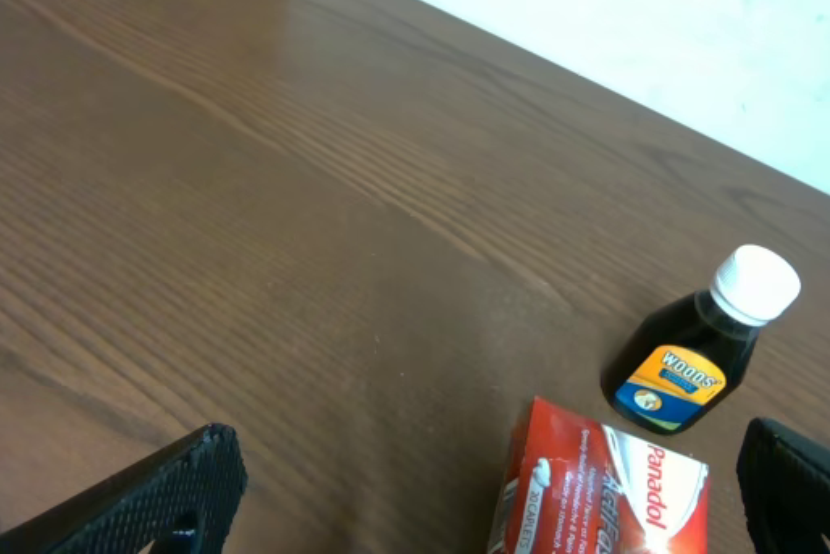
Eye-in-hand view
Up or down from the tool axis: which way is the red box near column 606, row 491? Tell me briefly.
Move the gripper down.
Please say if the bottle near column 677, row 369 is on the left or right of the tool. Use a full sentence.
To bring the tool in line with the bottle near column 677, row 369, nudge it right.
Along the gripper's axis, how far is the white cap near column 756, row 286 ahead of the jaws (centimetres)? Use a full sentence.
The fingertips would come level with the white cap near column 756, row 286 after a forward move of 11.7 cm.
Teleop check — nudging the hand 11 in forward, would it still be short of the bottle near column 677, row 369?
No.
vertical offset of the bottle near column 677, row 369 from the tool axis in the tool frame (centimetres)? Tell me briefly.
Move 8.1 cm down.
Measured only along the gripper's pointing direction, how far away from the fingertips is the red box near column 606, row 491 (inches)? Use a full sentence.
Only counting the approach direction, the red box near column 606, row 491 is forward of the fingertip plane by 3.2 in.
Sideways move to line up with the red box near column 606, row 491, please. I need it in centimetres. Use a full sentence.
The off-center distance of the red box near column 606, row 491 from the gripper centerline is 5.3 cm to the right.
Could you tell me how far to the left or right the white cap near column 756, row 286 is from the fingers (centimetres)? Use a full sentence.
The lateral shift required before the jaws line up with the white cap near column 756, row 286 is 11.4 cm to the right.
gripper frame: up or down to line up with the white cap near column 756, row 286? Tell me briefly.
You'd move down.
